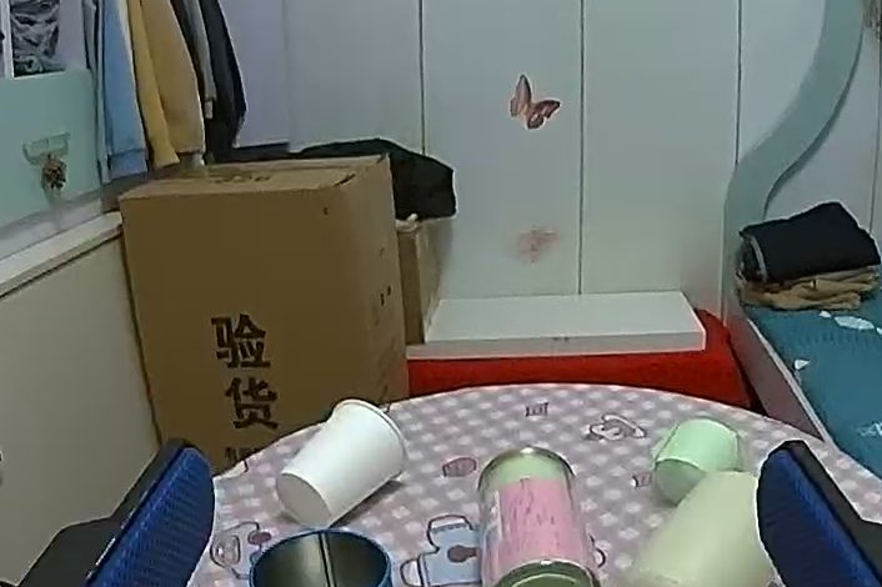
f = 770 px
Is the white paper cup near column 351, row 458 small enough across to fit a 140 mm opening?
yes
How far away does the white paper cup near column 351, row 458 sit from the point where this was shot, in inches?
about 21.6 in
